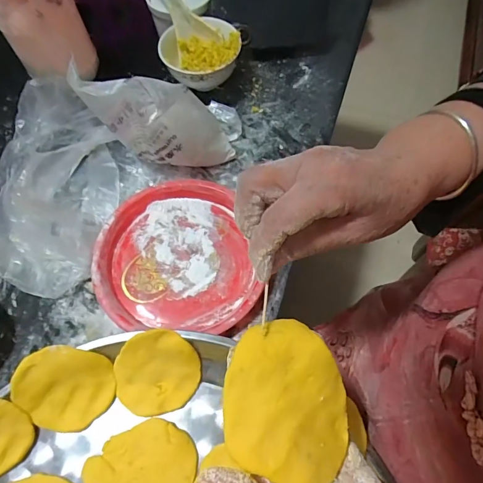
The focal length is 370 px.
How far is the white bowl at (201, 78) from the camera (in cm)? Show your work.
Opposite edges: (160, 60), (235, 60)
Real size ≈ 10.8 cm
Size in pixels = 235 − 160 = 75 px
Distance from the camera = focal length × real size ÷ size in pixels = 370 × 10.8 ÷ 75 = 53.3 cm
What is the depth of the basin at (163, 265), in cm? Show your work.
Opposite edges: (92, 282), (263, 283)
Real size ≈ 19.1 cm
Size in pixels = √((263 − 92)² + (283 − 282)²) = 171 px
Distance from the camera = focal length × real size ÷ size in pixels = 370 × 19.1 ÷ 171 = 41.3 cm
